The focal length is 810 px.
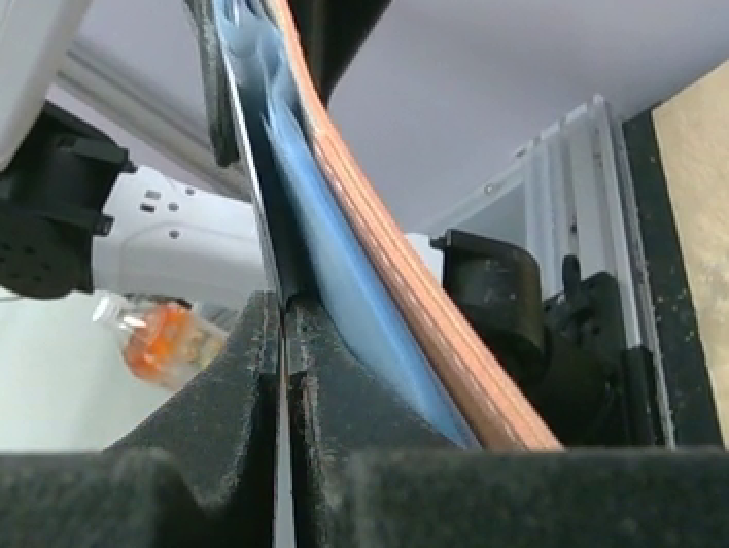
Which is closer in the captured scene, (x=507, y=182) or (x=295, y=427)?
(x=295, y=427)

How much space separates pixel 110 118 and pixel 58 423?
2.329 metres

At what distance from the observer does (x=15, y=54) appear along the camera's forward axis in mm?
358

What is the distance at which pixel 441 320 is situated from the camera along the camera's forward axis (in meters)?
0.110

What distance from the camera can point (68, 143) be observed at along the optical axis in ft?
1.477

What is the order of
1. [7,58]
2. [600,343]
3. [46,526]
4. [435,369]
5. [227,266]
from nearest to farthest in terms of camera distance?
[46,526]
[435,369]
[7,58]
[227,266]
[600,343]

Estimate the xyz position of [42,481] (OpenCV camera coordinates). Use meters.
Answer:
(-0.014, 0.009, 0.034)

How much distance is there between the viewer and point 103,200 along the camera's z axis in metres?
0.446

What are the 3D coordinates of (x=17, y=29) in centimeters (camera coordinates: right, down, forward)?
(-15.7, -11.1, 34.8)

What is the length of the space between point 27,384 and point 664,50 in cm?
262.0

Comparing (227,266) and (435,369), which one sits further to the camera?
(227,266)

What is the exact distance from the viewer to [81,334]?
2.963 metres

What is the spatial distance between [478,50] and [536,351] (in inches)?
12.64

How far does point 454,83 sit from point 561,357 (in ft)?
1.006

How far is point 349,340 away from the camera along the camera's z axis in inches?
4.75

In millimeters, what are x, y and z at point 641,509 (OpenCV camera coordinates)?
(11, 10, 35)

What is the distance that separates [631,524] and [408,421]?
53mm

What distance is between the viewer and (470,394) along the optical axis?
10.7 cm

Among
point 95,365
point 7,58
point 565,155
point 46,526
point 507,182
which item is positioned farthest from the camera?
point 95,365

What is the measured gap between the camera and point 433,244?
0.489 metres

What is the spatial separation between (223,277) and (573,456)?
1.410 ft

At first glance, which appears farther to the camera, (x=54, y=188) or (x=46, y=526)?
(x=54, y=188)

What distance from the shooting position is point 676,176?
605 mm
